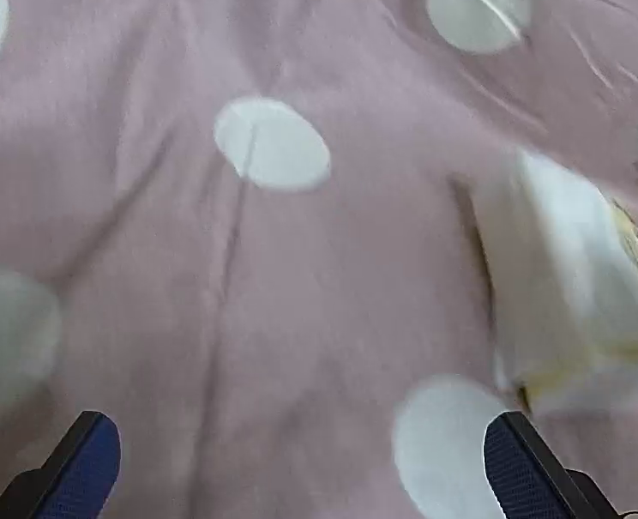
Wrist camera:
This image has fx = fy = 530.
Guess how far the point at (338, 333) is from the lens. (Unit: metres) ~0.219 m
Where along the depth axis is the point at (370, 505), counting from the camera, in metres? ~0.175 m
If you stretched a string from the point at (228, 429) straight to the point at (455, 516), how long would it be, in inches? ~3.7 in
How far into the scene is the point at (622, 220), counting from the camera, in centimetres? ~25.6 cm
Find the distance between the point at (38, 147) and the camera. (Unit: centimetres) ~22.6 cm
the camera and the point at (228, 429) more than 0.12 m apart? yes
